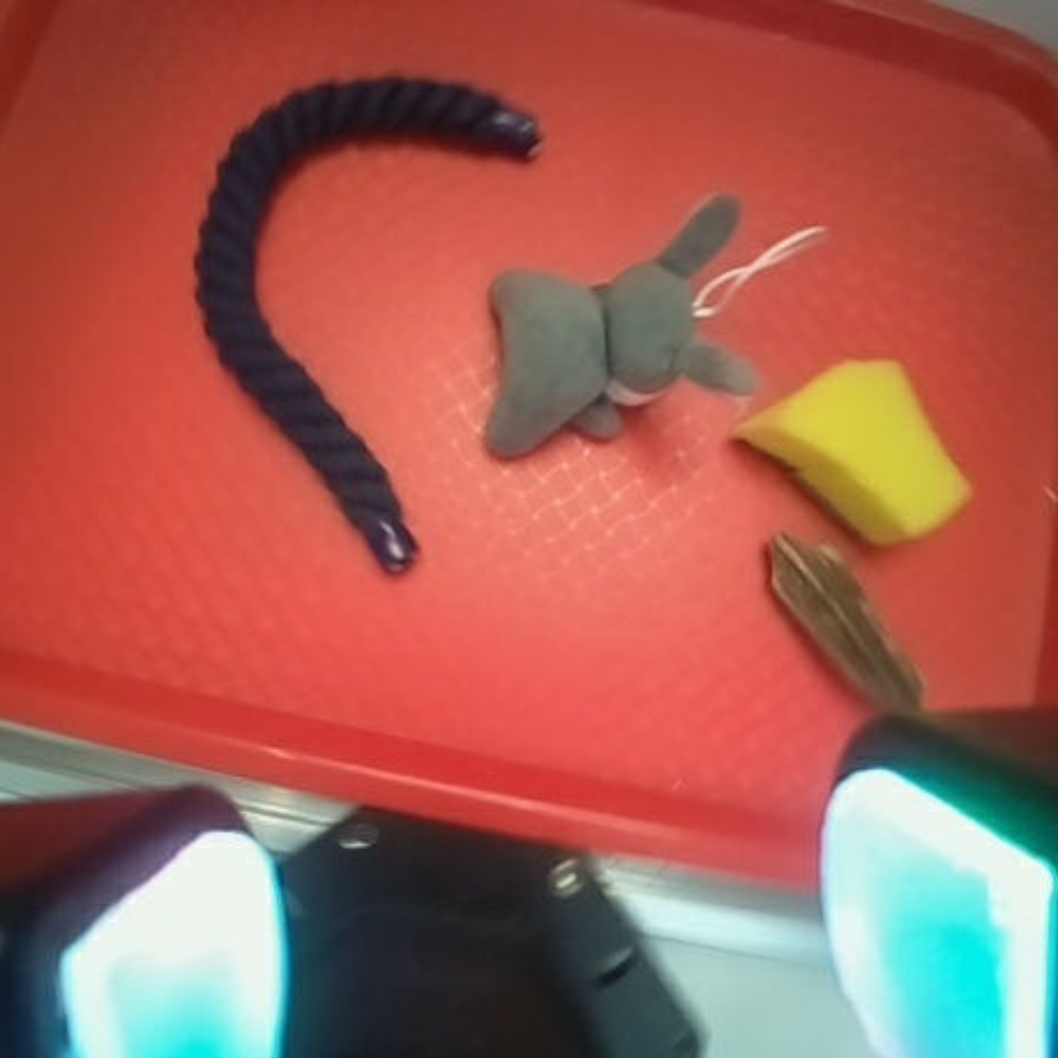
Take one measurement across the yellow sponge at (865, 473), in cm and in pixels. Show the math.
True size ~ 5.7 cm
Endpoints: (808, 383), (909, 540)
Size in the image = sqrt((909 - 808)**2 + (540 - 383)**2) = 187 px
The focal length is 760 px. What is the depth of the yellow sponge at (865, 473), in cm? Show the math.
Depth = focal length * true size / size in the image = 760 * 5.7 / 187 = 23.2 cm
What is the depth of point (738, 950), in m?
0.224
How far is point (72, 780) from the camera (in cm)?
21.7
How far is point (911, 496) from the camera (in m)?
0.224
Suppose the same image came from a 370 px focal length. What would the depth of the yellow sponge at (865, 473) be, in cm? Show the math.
Depth = focal length * true size / size in the image = 370 * 5.7 / 187 = 11.3 cm
